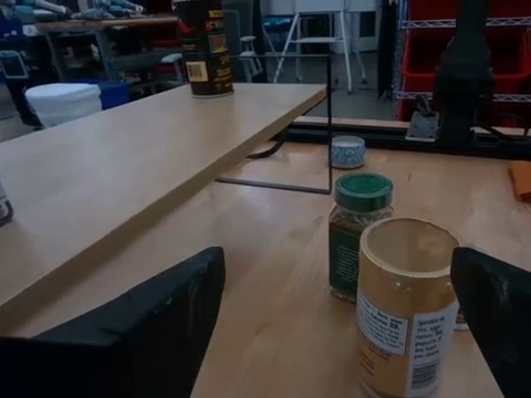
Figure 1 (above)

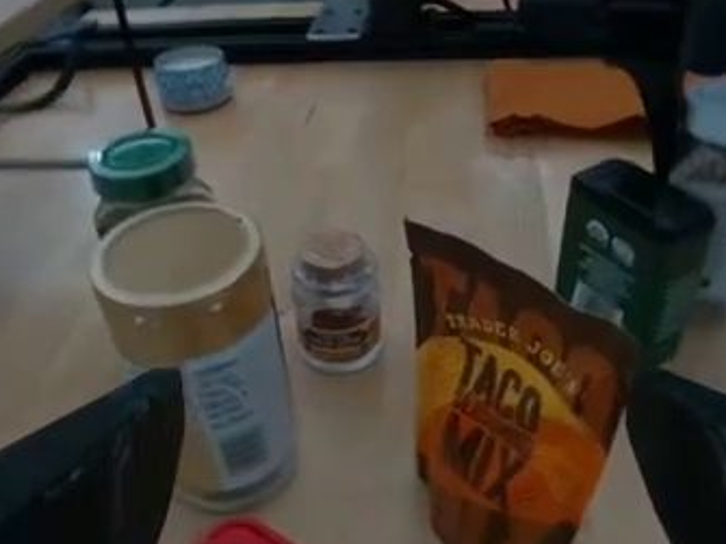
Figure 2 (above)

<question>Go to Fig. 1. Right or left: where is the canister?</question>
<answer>right</answer>
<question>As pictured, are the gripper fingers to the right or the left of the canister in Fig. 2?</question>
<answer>right</answer>
